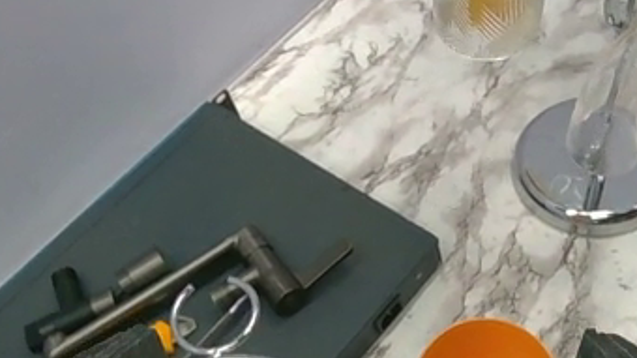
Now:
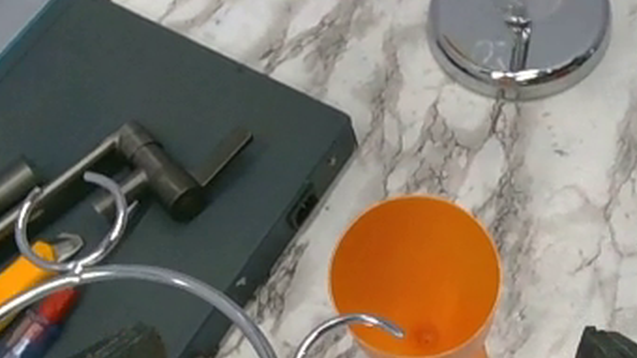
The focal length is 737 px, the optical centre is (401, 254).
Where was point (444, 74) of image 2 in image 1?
[524, 206]
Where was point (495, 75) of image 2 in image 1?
[570, 213]
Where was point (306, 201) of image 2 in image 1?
[392, 309]
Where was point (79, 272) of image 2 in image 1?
[217, 357]
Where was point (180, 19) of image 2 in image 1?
[297, 138]
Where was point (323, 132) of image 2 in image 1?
[413, 249]
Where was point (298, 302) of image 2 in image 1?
out of view
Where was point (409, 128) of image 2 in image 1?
[488, 252]
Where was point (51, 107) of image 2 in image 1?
[182, 206]
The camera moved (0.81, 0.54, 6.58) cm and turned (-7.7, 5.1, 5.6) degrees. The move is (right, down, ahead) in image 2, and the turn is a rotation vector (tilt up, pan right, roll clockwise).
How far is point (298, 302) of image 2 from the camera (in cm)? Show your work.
In image 1: out of view, so can't triangulate
Estimated depth ~ 52.8 cm
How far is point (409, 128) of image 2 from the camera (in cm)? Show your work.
In image 1: (488, 252)
Lens distortion: small
Corrected for the turn = (488, 252) rotated by (7.7, -5.1, -5.6) degrees = (417, 147)
Parallax in y = 147 - 128 = 19 px
Pixels from centre = 147 - 254 = -107 px
Depth = (focal length * move down - pixels from centre * move ahead) / parallax = (737 * 0.54 - (-107) * 6.58) / 19 = (397.98 - (-704.06)) / 19 = 1102.04 / 19 = 58.0 cm
